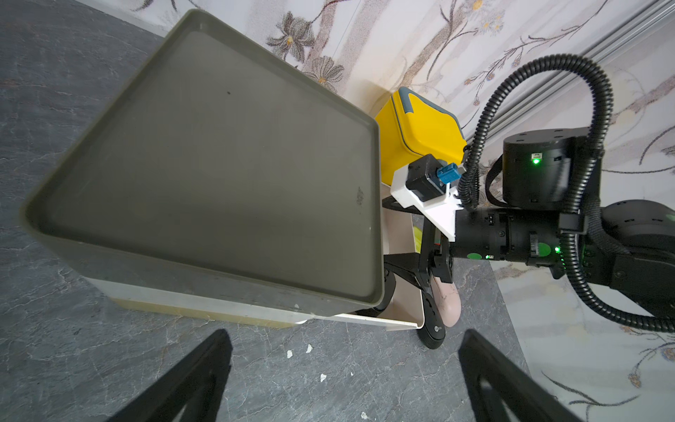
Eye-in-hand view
hey which is further back, the surface at x=326, y=179 or the surface at x=250, y=334
A: the surface at x=250, y=334
B: the surface at x=326, y=179
A: the surface at x=250, y=334
Which is further off, the surface at x=77, y=84 or the surface at x=148, y=204?
A: the surface at x=148, y=204
B: the surface at x=77, y=84
B: the surface at x=77, y=84
I want to know how far the surface at x=312, y=264 is from the camera.
A: 26 centimetres
B: 17 centimetres
B: 17 centimetres
Work out whether the surface at x=262, y=230 or the surface at x=525, y=200 is the more distant one.
A: the surface at x=262, y=230
B: the surface at x=525, y=200
B: the surface at x=525, y=200
The surface at x=326, y=179 from the surface at x=312, y=264, distance?
A: 2 centimetres
B: 7 centimetres
C: 4 centimetres
B: 7 centimetres
Could you tell me how far apart the surface at x=77, y=84 and the surface at x=525, y=200 really are?
A: 29 centimetres
B: 56 centimetres
C: 199 centimetres
D: 105 centimetres
B: 56 centimetres
